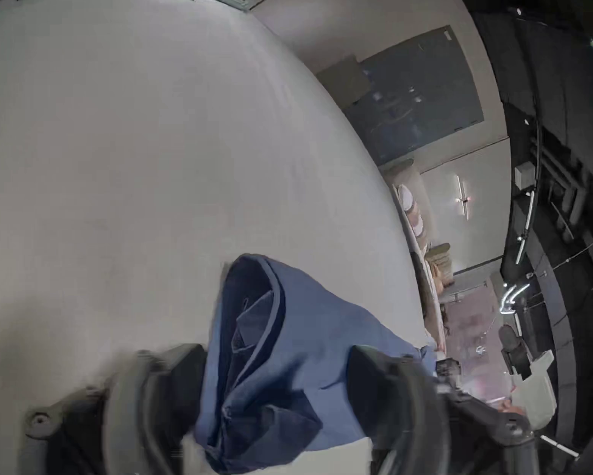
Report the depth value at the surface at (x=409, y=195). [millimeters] 2817 mm
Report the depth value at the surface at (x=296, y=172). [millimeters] 260 mm
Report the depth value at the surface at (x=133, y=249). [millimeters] 84 mm
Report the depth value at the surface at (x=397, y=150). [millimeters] 2791 mm
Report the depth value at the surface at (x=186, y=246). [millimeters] 109 mm
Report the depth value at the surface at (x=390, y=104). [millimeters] 2300 mm
